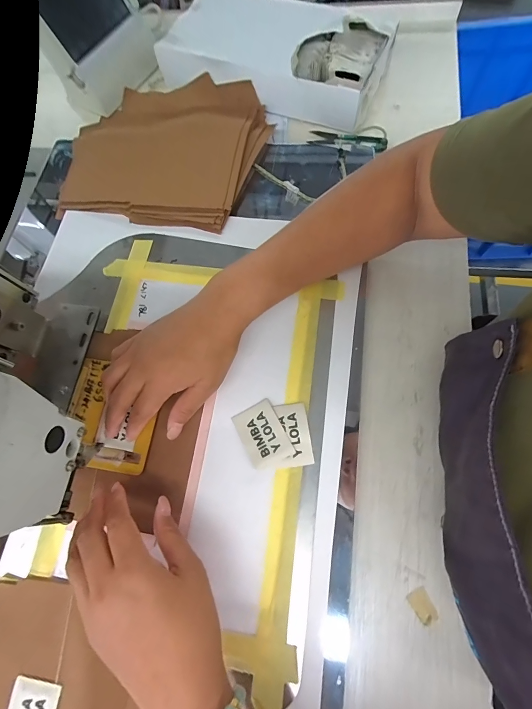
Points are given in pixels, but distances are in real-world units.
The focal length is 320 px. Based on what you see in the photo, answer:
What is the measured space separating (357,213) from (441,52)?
0.411m

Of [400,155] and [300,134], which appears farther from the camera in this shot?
[300,134]

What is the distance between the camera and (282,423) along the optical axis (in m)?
0.307

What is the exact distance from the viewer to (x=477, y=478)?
187mm

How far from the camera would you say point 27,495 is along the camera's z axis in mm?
201

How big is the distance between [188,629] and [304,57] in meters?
0.634

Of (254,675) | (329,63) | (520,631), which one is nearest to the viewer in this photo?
(520,631)

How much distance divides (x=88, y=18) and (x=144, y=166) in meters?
0.246

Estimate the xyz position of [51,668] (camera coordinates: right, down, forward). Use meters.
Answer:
(-0.180, 0.263, 0.268)

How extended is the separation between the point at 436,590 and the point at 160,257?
17.23 inches

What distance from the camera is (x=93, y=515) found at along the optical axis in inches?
10.17

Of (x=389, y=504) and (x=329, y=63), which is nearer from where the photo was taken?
(x=389, y=504)

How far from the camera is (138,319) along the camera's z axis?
0.364 m

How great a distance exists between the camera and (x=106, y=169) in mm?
452

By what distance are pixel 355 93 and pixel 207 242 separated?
25.8 centimetres

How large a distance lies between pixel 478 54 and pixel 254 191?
0.558 metres

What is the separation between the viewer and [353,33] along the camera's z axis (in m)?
0.428

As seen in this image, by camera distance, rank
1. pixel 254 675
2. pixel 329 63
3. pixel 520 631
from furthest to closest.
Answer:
pixel 329 63, pixel 254 675, pixel 520 631

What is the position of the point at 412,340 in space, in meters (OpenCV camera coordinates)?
(0.157, -0.015, 0.344)

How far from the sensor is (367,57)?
16.85 inches

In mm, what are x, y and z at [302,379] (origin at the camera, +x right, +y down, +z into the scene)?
(36, 25, 322)

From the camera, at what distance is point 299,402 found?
0.314 metres

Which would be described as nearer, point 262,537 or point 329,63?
point 262,537
